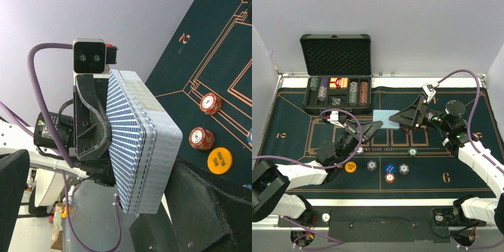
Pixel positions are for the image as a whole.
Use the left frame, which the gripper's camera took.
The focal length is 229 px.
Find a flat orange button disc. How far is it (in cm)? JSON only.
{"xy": [219, 160], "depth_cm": 40.5}
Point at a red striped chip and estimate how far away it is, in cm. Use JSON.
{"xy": [210, 103], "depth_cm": 45.1}
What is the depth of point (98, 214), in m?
0.769
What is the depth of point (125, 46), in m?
0.717
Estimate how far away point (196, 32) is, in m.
0.591
